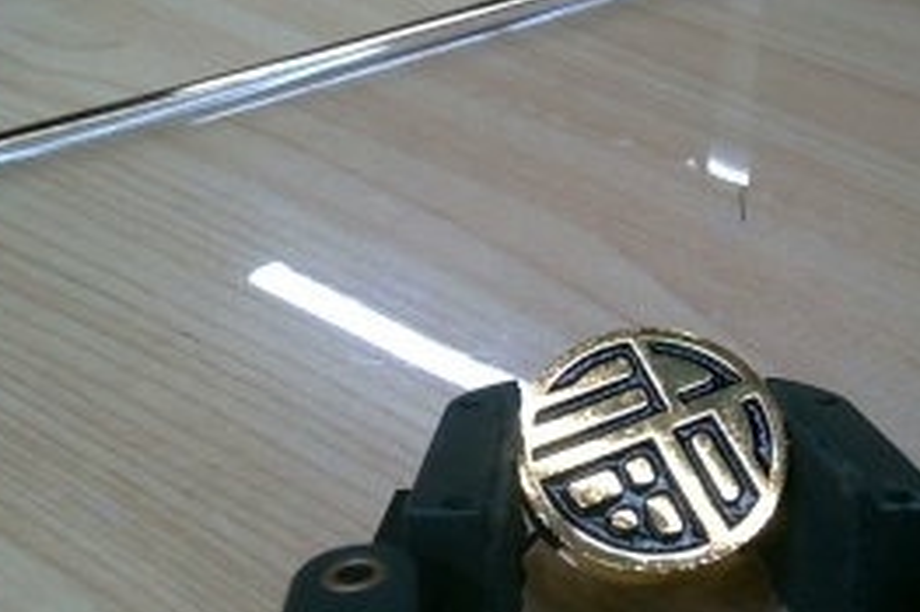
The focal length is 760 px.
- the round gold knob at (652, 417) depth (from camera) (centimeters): 8.9
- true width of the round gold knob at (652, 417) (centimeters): 2.9
